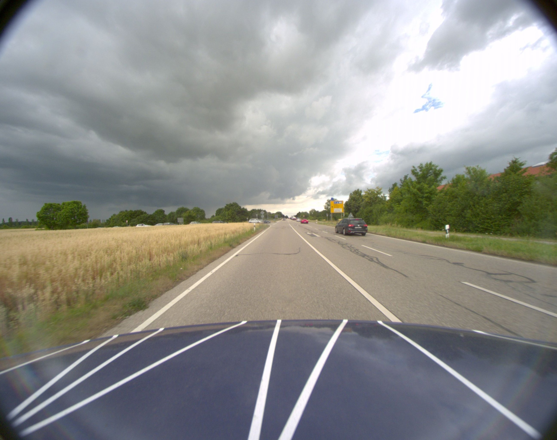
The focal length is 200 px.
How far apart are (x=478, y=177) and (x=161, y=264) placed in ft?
86.7

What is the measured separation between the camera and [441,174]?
23.0 m

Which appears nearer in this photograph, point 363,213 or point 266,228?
point 266,228

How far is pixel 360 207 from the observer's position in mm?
46444

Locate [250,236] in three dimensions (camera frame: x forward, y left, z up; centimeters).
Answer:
(1630, 243, -121)

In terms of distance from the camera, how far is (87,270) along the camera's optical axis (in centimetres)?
436

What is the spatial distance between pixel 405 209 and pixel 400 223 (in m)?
3.63

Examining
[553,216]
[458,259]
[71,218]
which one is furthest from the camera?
[71,218]

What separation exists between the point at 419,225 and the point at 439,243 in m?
14.9

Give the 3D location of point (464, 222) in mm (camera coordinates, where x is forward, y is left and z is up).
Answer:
(17048, -16122, -66)

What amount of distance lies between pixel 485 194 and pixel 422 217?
864cm

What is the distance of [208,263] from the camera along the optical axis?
714cm

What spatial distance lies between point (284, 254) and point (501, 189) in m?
17.7

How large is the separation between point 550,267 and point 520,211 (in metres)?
11.2

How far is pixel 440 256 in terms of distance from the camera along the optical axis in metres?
8.26

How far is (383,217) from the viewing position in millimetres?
32662

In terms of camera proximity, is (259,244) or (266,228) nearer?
(259,244)

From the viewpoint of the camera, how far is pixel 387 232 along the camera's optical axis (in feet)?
61.1

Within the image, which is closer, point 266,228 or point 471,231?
point 471,231

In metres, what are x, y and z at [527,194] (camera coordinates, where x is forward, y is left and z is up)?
(13.57, -17.19, 1.95)

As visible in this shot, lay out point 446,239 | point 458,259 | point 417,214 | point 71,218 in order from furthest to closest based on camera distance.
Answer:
1. point 71,218
2. point 417,214
3. point 446,239
4. point 458,259

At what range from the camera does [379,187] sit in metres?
39.5

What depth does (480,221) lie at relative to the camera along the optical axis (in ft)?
51.4
